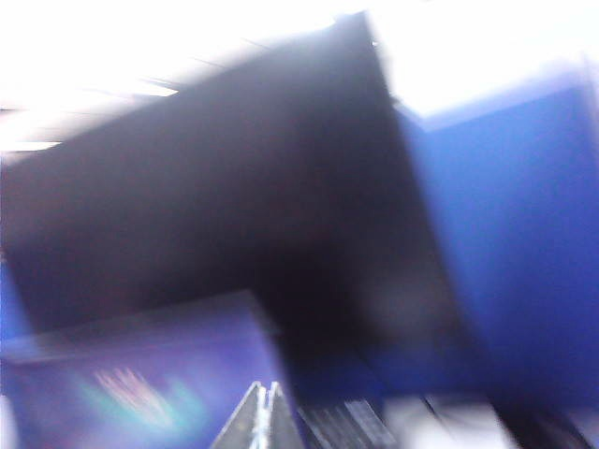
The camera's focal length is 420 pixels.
Prompt: What's the distance from my viewpoint to the surface at (x=223, y=269)? (in centimeters) Answer in JSON.
Response: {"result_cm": 49.2}

Prompt: Where along the depth axis is the surface at (x=512, y=315), counting from the camera? (in centimeters) Answer in JSON.
Response: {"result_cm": 50.8}

Prompt: At what distance from the camera does the surface at (x=453, y=298) appear? (in centimeters) Answer in JSON.
Response: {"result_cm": 41.5}

Prompt: How far is the surface at (x=181, y=126) from me, looking through this camera? (in centimeters) Answer in JSON.
Response: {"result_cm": 45.4}

Prompt: what's the real distance the surface at (x=223, y=269) to the surface at (x=512, y=315)
(in centimeters) Answer in JSON.
Response: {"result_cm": 34.6}

